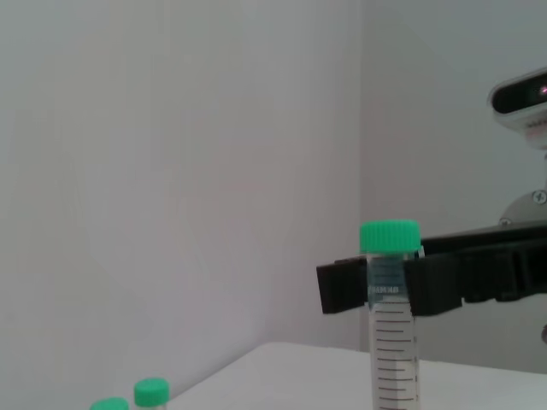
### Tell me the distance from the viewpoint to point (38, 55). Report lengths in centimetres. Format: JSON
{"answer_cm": 43.9}

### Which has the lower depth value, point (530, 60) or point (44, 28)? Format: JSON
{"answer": "point (44, 28)"}

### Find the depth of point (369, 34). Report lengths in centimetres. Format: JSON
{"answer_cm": 101.0}

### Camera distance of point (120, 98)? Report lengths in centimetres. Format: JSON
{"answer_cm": 51.4}

